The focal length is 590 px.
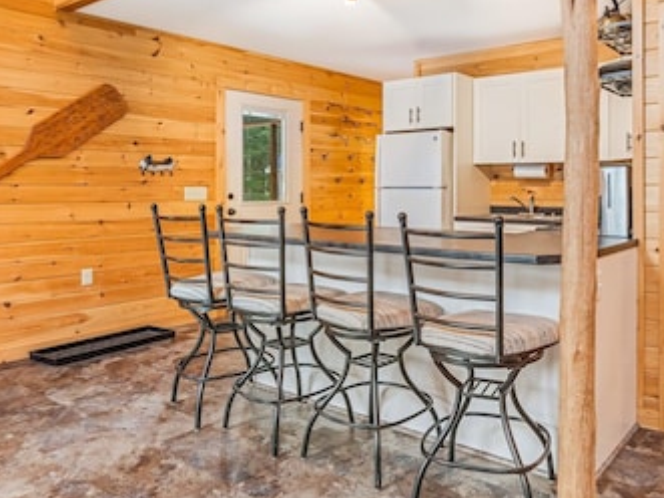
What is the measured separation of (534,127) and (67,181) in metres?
3.52

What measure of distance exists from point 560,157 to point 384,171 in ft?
5.43

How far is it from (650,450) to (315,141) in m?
4.41

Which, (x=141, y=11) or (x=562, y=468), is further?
(x=141, y=11)

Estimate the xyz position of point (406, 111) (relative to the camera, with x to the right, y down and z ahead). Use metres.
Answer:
(0.69, -1.26, 5.27)

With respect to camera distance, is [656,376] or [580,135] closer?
[580,135]

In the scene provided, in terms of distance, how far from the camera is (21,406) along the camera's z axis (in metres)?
3.47

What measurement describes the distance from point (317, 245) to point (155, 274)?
112 inches

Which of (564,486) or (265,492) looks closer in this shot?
(564,486)

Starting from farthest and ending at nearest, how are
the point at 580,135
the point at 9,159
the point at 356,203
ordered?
1. the point at 356,203
2. the point at 9,159
3. the point at 580,135

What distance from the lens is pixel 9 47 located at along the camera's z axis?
4139mm

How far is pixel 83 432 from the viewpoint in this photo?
9.98 ft

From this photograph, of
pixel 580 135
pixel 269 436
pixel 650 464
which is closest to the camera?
pixel 580 135

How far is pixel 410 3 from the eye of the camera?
390 centimetres

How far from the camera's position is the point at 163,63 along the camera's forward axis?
16.1 ft

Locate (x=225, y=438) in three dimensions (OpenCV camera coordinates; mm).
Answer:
(-443, 835, 2853)

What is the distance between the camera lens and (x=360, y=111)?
6510mm

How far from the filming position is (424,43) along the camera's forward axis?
4.95m

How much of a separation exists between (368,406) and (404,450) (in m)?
0.42

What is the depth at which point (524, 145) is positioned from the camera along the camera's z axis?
472cm

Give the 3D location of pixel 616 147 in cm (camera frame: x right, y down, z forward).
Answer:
(220, -78, 419)

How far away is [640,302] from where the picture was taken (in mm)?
2568

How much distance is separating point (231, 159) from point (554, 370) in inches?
148
